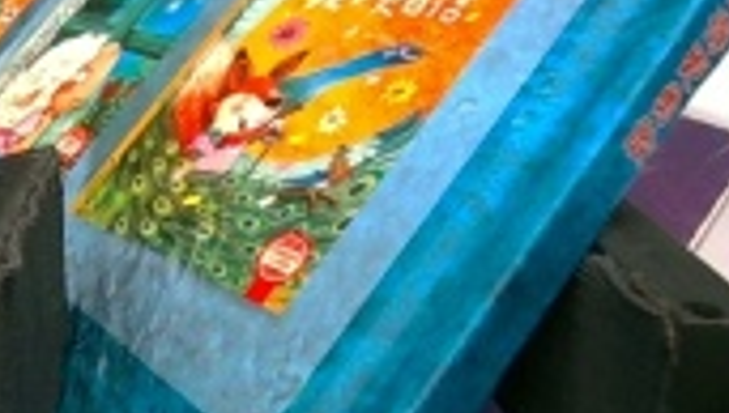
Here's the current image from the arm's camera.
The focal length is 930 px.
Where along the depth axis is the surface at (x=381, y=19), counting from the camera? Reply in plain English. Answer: The depth at the surface at (x=381, y=19) is 99 mm.
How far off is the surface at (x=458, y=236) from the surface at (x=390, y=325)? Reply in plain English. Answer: Straight-line distance, the surface at (x=390, y=325) to the surface at (x=458, y=236): 10 mm.
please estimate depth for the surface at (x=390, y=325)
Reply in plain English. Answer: From where the picture was taken, the surface at (x=390, y=325) is about 79 mm away.
